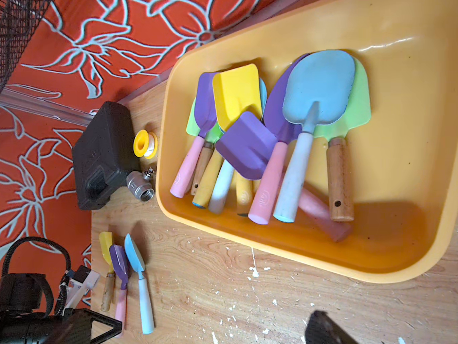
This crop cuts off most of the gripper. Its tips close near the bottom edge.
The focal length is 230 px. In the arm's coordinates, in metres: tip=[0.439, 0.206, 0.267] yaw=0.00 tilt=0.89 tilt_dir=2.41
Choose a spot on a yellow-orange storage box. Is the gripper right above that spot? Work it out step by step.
Yellow-orange storage box: pixel (409, 136)
Going straight down, the gripper lands at: (321, 263)
Error right in the picture ≈ 0.069 m
Error up in the picture ≈ 0.120 m
Picture right, in the arm's axes = (cos(yaw), sin(yaw)) = (cos(0.00), sin(0.00)) = (1.000, 0.000)
Picture up, in the arm's axes = (-sin(yaw), cos(yaw)) = (0.000, 1.000)
Move = error right · picture right + error up · picture up = 0.069 · (1.000, 0.000) + 0.120 · (0.000, 1.000) = (0.069, 0.120) m
Goal = tip + move = (0.439, 0.206) + (0.069, 0.120) = (0.508, 0.326) m
Distance to move = √(0.069² + 0.120²) = 0.138 m
Lined up (within 0.02 m)? 0.138 ≥ 0.02, so no
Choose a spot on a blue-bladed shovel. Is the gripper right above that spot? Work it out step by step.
Blue-bladed shovel: pixel (319, 90)
Going straight down, the gripper lands at: (321, 263)
Error right in the picture ≈ -0.007 m
Error up in the picture ≈ 0.183 m
Picture right, in the arm's axes = (cos(yaw), sin(yaw)) = (cos(0.00), sin(0.00)) = (1.000, 0.000)
Picture up, in the arm's axes = (-sin(yaw), cos(yaw)) = (0.000, 1.000)
Move = error right · picture right + error up · picture up = -0.007 · (1.000, 0.000) + 0.183 · (0.000, 1.000) = (-0.007, 0.183) m
Goal = tip + move = (0.439, 0.206) + (-0.007, 0.183) = (0.432, 0.389) m
Distance to move = √((-0.007)² + 0.183²) = 0.183 m
Lined up (within 0.02 m)? 0.183 ≥ 0.02, so no
